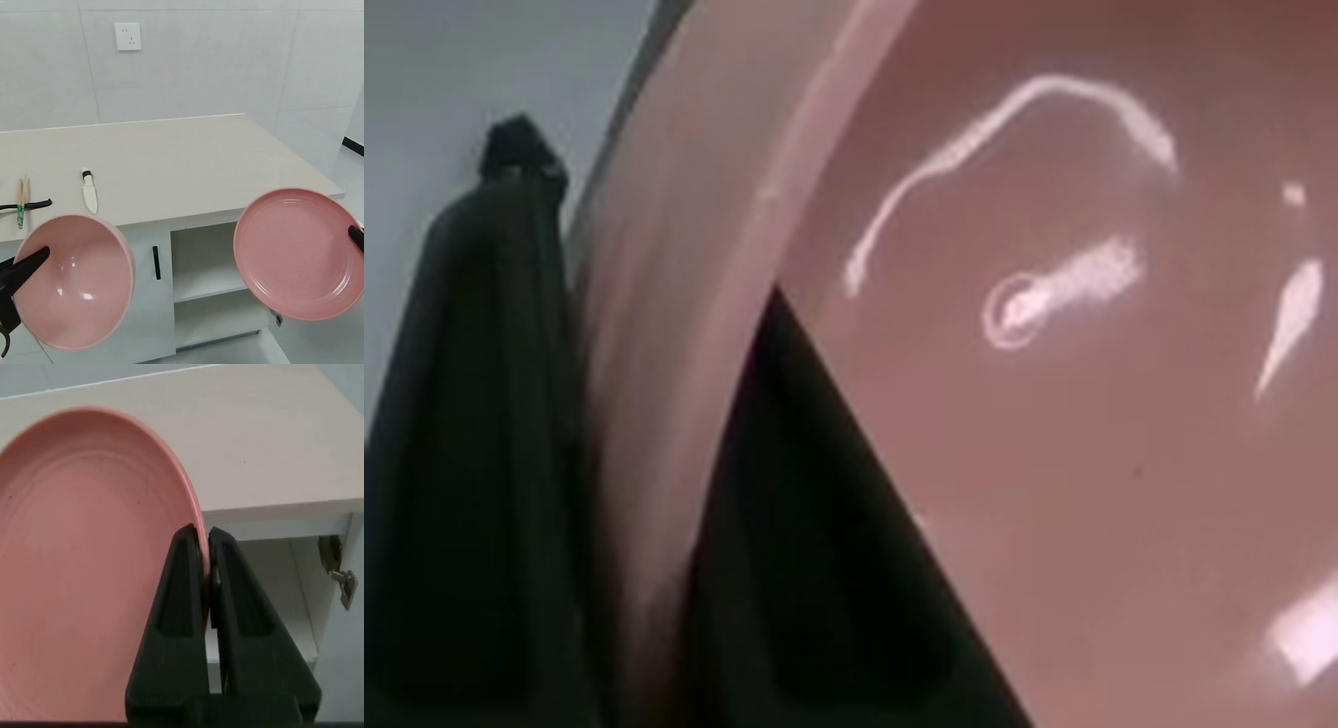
Q1. Would you say the spot at (1140, 231) sits under 8.6 cm away from the camera?
A1. no

Q2. Check whether the distance from the camera to the spot at (508, 555) is below 5 cm.
A2. no

Q3. What's the spatial distance between the spot at (597, 550) and the spot at (1140, 231) in cm? No need to be exact.
A3. 10

Q4. Distance between the spot at (508, 555) and the spot at (830, 266) please
Report lengths in cm. No need to be exact.
A4. 7

